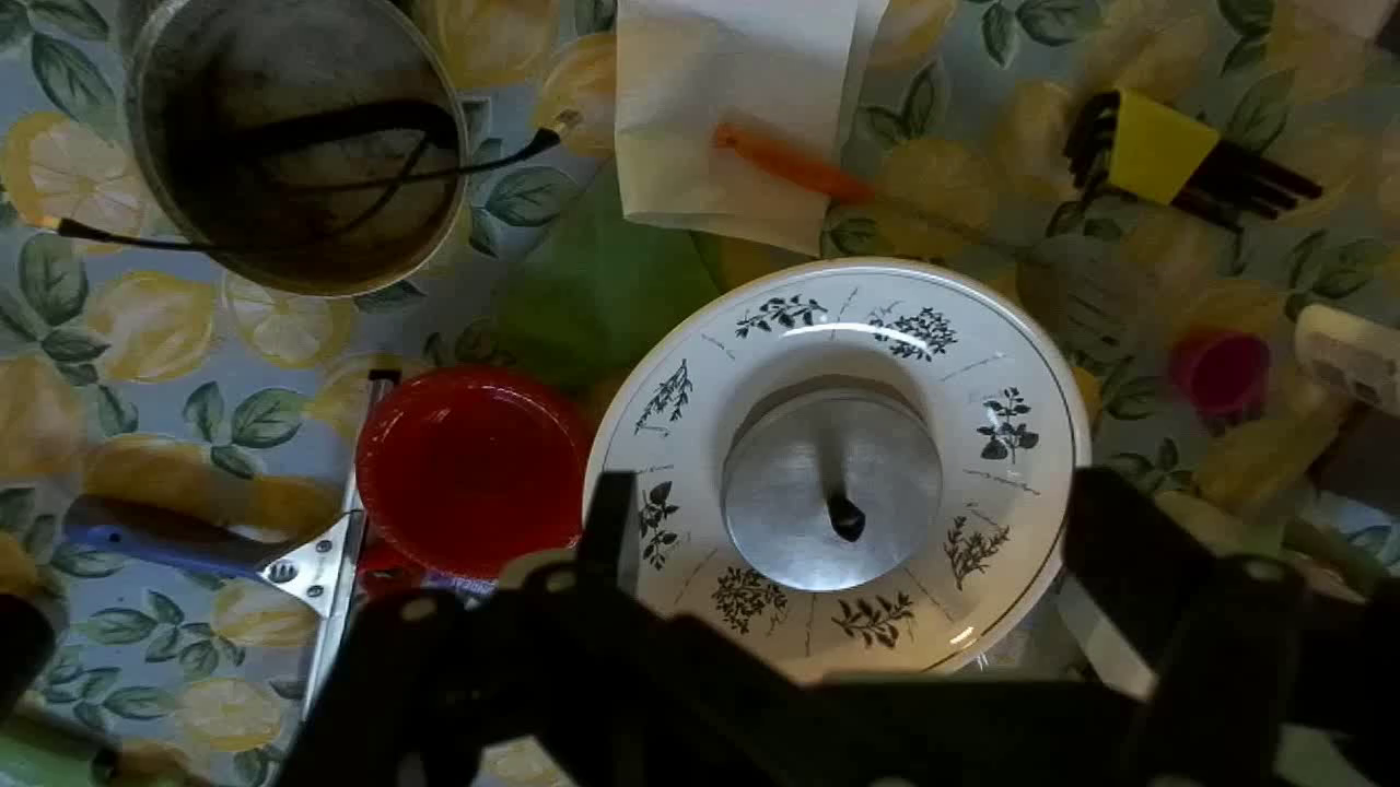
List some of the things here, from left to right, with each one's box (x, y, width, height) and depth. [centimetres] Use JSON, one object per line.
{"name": "black eyeglasses", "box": [35, 101, 547, 153], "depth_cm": 44.6}
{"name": "metal pot", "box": [125, 0, 343, 296], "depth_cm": 43.4}
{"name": "red plastic bowl", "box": [355, 366, 236, 214], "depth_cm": 54.4}
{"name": "green cloth", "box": [497, 163, 223, 226], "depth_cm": 50.0}
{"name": "white floral plate", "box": [585, 258, 505, 423], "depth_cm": 53.5}
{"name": "white paper sheet", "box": [615, 0, 272, 255], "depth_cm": 45.4}
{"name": "silver metal lid", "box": [722, 377, 220, 214], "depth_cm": 53.9}

